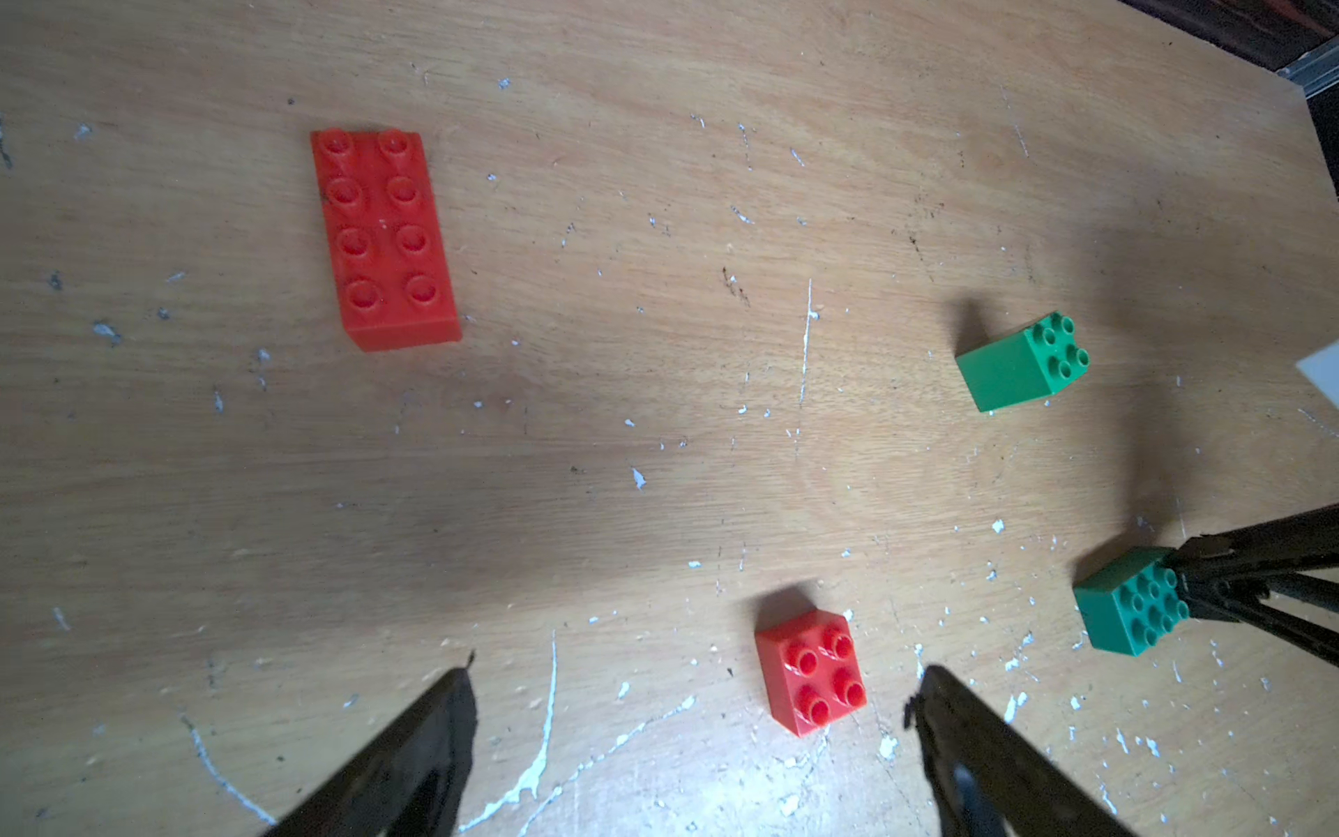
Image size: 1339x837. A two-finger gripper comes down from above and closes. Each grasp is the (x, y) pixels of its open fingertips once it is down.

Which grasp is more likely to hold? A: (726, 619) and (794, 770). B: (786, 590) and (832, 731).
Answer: B

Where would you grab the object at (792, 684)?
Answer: [[796, 585], [810, 754]]

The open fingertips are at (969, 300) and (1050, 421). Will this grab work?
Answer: Yes

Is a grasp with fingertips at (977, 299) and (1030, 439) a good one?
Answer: Yes

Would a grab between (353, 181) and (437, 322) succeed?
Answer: No

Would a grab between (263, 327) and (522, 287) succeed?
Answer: Yes

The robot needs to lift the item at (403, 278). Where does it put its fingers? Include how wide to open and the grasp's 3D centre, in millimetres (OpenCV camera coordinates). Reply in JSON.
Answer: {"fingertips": [[301, 258], [478, 246]], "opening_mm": 54, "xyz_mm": [-102, -57, 164]}

